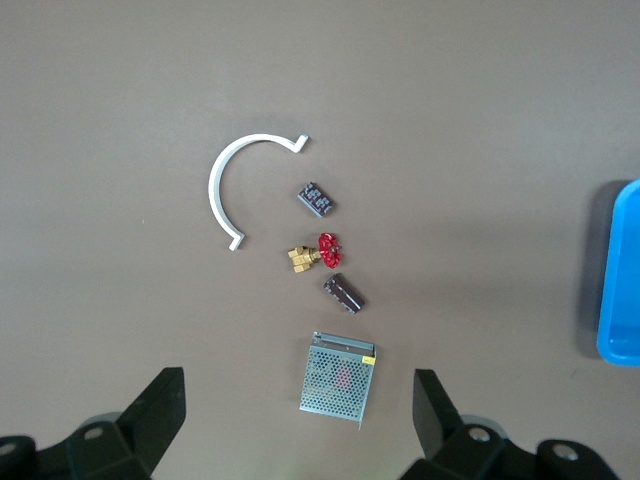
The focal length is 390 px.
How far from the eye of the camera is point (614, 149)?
1.731 ft

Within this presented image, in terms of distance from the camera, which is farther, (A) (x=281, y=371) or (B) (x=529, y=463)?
(A) (x=281, y=371)

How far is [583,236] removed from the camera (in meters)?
0.55

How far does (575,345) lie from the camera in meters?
0.58

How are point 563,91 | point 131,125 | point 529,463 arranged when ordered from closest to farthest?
point 529,463 < point 563,91 < point 131,125

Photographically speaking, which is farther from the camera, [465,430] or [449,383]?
[449,383]

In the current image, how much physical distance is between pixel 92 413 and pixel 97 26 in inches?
24.84

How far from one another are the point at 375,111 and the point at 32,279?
617 mm

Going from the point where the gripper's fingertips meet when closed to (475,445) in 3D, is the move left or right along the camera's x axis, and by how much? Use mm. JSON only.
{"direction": "right", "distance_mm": 50}

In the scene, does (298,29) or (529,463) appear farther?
(298,29)

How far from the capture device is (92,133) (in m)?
0.59

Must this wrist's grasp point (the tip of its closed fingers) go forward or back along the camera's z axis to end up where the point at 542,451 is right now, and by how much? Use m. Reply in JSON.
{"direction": "back", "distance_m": 0.067}

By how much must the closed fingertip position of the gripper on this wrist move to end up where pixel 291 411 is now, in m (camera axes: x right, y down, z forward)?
(-0.042, 0.215, 0.477)

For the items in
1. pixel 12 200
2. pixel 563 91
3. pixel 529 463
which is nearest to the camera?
pixel 529 463

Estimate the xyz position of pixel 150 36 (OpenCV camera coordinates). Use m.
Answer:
(-0.250, -0.301, 0.556)

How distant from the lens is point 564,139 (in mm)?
531

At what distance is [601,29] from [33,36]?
0.80 meters

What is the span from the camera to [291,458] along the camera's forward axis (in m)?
0.66

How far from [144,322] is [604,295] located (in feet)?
2.28

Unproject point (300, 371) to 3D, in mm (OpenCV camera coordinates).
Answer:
(-37, 206, 627)

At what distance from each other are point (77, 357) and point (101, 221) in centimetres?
24.5

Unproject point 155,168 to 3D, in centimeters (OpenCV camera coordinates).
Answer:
(-25.6, -11.6, 58.9)

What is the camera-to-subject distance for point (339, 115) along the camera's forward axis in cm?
55.2

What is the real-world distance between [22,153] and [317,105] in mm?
470

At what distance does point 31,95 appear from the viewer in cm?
58.6

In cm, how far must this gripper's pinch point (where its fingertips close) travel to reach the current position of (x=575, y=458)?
10.1

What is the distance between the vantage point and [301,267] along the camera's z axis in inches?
22.53
